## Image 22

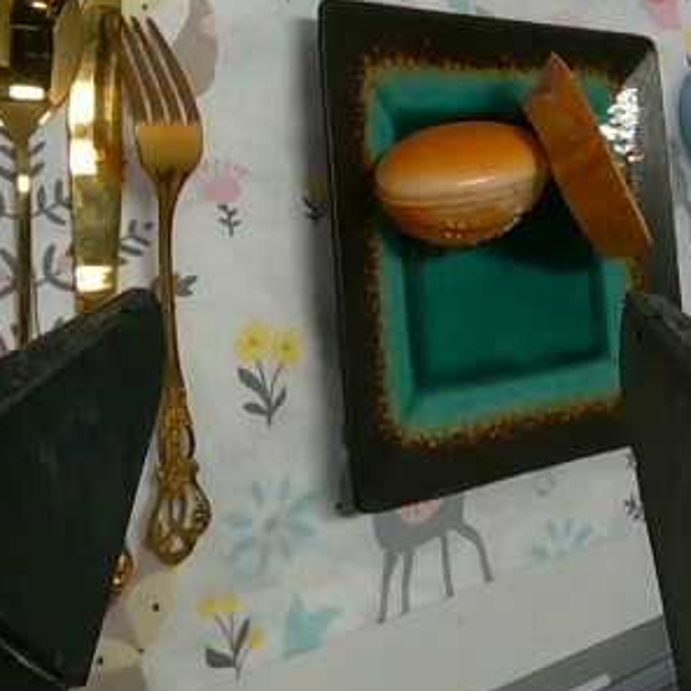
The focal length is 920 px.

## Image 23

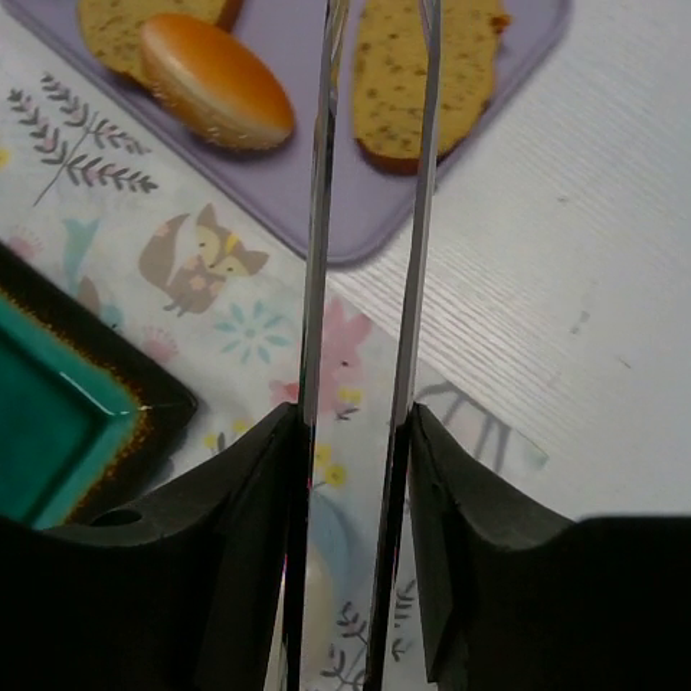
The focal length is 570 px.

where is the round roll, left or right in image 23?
Left.
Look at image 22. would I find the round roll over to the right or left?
Right.
